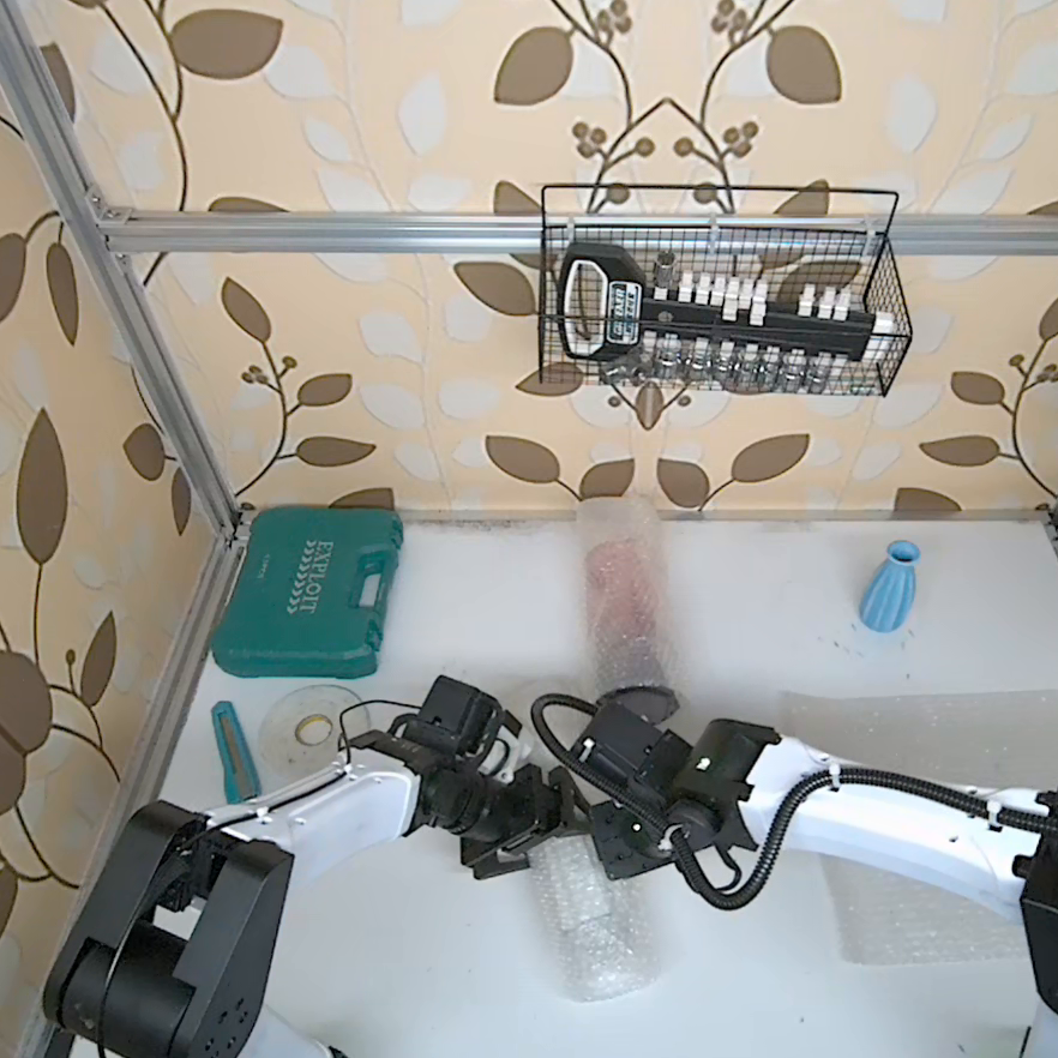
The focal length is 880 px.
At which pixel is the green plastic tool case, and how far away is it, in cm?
(308, 591), 108.3 cm
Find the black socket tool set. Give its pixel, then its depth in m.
(707, 326), 0.846 m
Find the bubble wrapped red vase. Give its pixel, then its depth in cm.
(625, 552), 105.9 cm
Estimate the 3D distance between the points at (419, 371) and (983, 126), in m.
0.66
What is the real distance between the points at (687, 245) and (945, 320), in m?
0.33
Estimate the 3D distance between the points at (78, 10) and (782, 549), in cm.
95.4
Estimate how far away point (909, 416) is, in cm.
113.5
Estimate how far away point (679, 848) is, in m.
0.59
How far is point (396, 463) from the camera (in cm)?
119.8
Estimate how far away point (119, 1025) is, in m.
0.45
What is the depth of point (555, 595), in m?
1.14
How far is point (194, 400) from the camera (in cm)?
112.6
